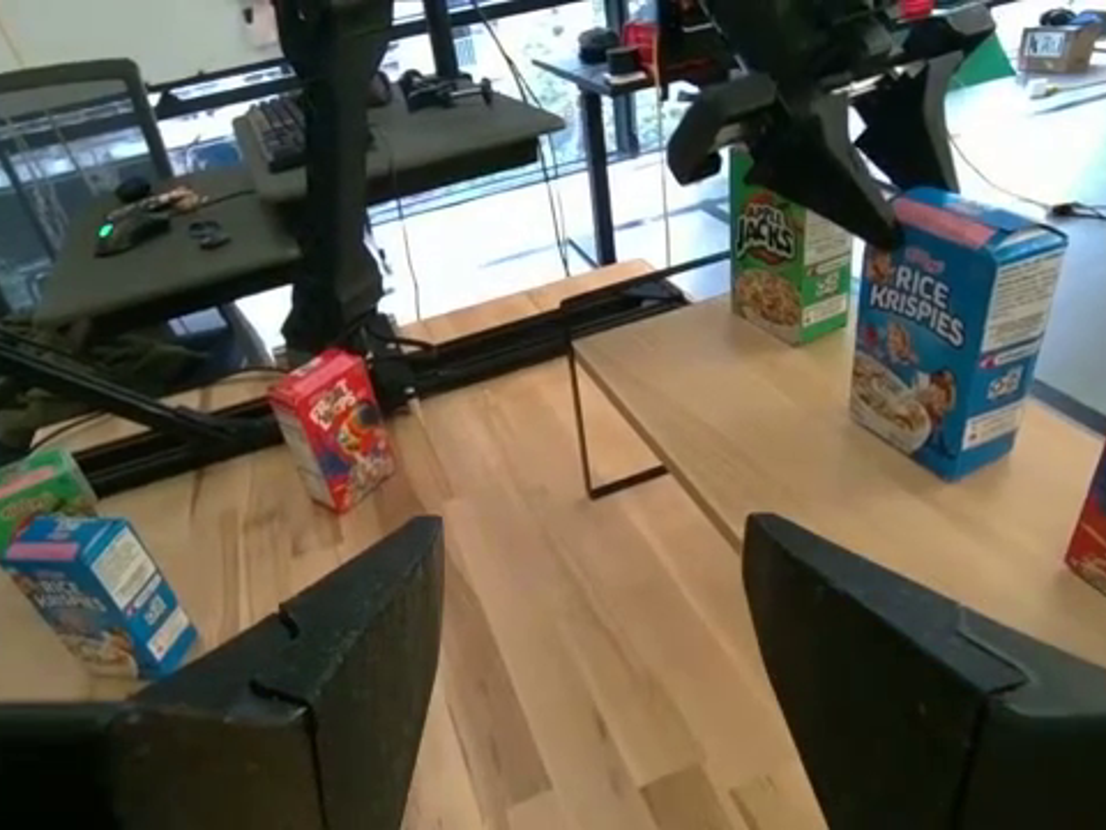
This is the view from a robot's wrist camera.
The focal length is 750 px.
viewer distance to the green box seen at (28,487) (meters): 0.55
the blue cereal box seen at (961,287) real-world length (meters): 0.13
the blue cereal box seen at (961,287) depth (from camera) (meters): 0.33
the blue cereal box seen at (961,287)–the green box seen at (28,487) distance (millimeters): 612
